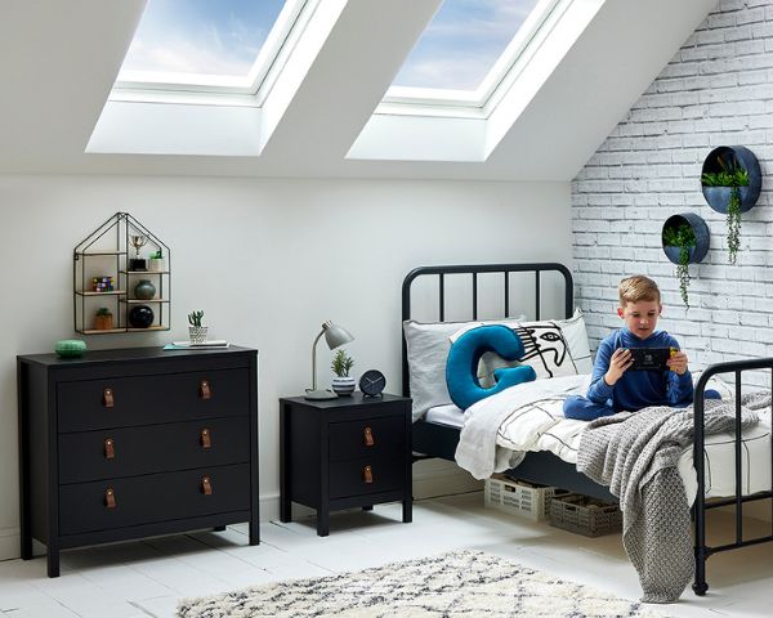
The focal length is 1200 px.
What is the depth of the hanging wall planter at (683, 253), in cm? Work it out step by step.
Edges: (686, 212), (686, 308)
Actual size ≈ 38.8 cm
Size in pixels = 308 − 212 = 96 px
Distance = focal length × actual size / size in pixels = 1200 × 38.8 / 96 = 485.0 cm
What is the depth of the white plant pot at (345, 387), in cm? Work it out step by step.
Edges: (331, 386), (356, 386)
Actual size ≈ 9.7 cm
Size in pixels = 356 − 331 = 25 px
Distance = focal length × actual size / size in pixels = 1200 × 9.7 / 25 = 465.6 cm
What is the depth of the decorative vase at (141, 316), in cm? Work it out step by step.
Edges: (128, 317), (154, 317)
Actual size ≈ 9.9 cm
Size in pixels = 154 − 128 = 26 px
Distance = focal length × actual size / size in pixels = 1200 × 9.9 / 26 = 456.9 cm
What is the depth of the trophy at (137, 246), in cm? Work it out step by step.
Edges: (138, 234), (138, 271)
Actual size ≈ 13.7 cm
Size in pixels = 271 − 234 = 37 px
Distance = focal length × actual size / size in pixels = 1200 × 13.7 / 37 = 444.3 cm
